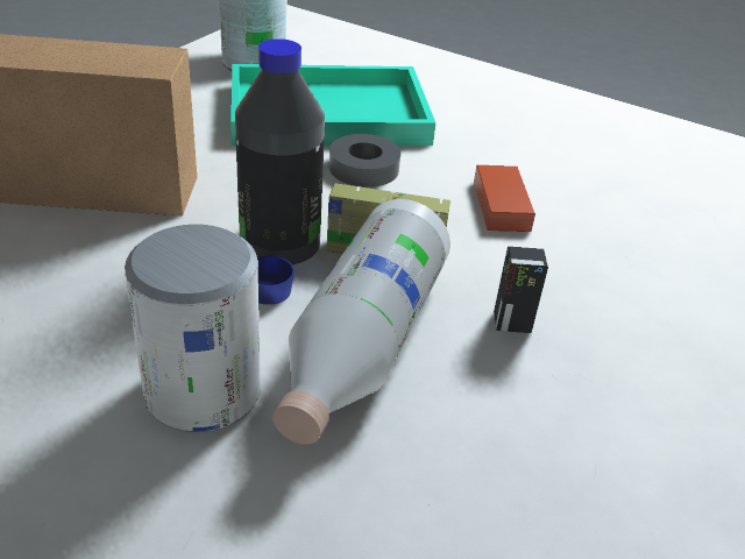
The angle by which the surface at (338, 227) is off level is 90 degrees.
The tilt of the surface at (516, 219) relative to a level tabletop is 89 degrees.
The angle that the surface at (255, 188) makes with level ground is 90 degrees.
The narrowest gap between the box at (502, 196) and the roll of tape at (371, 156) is 71 mm.
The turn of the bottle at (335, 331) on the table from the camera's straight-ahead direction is 17 degrees.
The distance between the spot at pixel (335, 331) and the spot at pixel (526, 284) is 155 mm.
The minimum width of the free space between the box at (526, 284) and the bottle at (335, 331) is 44 mm.
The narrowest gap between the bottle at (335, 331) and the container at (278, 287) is 35 mm.
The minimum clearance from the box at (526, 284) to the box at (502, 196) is 109 mm.
